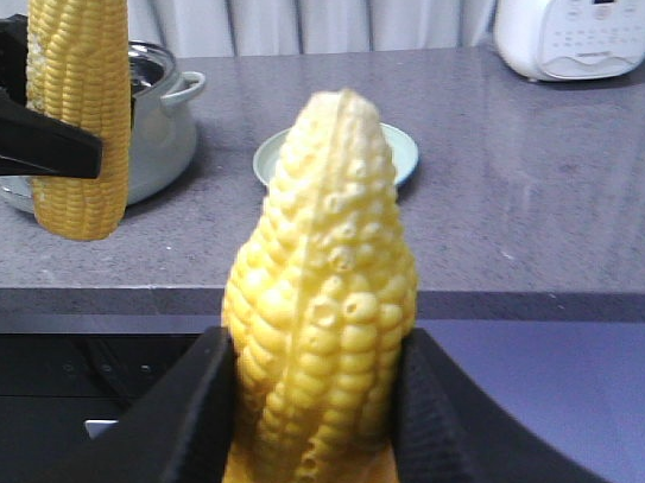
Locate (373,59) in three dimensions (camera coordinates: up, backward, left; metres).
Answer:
(0.335, -1.072, -0.094)

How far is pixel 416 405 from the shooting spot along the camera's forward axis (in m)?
0.100

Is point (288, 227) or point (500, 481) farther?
point (288, 227)

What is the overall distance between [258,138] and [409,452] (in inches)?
30.05

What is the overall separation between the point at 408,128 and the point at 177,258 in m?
0.392

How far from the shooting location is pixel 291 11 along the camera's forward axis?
104.9 centimetres

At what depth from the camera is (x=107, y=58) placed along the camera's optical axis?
10.23 inches

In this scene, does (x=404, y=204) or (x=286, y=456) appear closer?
(x=286, y=456)

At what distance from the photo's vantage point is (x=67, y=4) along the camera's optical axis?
0.762 feet

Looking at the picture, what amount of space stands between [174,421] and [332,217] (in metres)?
0.041

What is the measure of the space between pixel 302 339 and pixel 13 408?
83.9 centimetres

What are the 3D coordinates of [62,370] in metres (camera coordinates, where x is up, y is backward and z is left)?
(-0.161, -0.740, 0.324)

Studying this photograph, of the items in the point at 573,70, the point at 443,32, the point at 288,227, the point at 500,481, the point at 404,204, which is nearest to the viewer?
the point at 500,481

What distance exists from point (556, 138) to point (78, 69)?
0.659m

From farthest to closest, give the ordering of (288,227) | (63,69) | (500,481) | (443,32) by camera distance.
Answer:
(443,32), (63,69), (288,227), (500,481)

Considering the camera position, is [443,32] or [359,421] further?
[443,32]

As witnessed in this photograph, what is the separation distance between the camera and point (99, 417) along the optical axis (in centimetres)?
76.0

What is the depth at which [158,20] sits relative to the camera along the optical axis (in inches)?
43.28

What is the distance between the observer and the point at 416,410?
10.0cm

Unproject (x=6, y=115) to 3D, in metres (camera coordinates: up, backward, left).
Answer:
(0.053, -0.245, 0.132)

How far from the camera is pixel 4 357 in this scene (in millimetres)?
719

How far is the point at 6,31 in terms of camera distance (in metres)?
0.317

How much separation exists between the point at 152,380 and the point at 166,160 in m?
0.256
